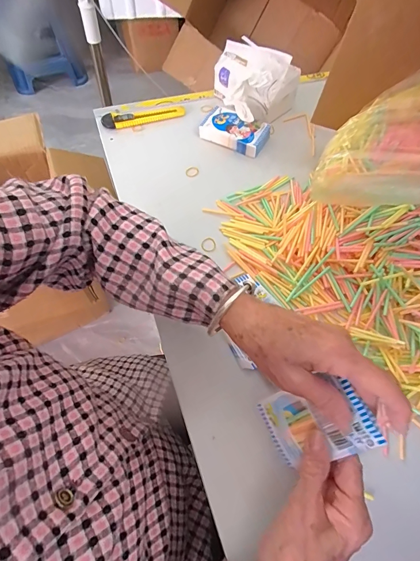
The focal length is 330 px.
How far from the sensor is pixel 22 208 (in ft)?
0.804

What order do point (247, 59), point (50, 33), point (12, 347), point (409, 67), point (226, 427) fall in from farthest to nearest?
point (50, 33) → point (247, 59) → point (409, 67) → point (226, 427) → point (12, 347)

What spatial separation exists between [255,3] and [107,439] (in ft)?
4.138

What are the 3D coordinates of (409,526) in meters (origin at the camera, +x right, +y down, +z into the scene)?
(0.184, 0.227, 0.301)

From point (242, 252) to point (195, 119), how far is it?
11.49 inches

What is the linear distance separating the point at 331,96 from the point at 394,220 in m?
0.245

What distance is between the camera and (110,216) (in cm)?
29.8

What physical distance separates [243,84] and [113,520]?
58.3 cm

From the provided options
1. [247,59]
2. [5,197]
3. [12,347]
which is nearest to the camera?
[5,197]

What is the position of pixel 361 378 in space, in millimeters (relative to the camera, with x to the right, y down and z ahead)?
(104, 67, 224)

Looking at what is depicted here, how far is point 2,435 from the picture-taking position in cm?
19.7

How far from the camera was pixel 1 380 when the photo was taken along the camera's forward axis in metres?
0.207

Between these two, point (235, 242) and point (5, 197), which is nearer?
point (5, 197)

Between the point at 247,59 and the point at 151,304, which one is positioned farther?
the point at 247,59

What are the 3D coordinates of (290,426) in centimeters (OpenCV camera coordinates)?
(7.2, 13.0, 29.1)

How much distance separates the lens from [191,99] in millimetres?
615

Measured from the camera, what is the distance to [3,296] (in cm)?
27.0

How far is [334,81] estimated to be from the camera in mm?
498

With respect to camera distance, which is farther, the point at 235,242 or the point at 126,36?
the point at 126,36

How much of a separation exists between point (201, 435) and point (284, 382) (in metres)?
0.143

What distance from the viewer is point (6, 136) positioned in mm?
731

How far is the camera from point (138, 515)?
0.934 feet

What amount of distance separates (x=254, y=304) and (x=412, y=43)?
0.436 meters
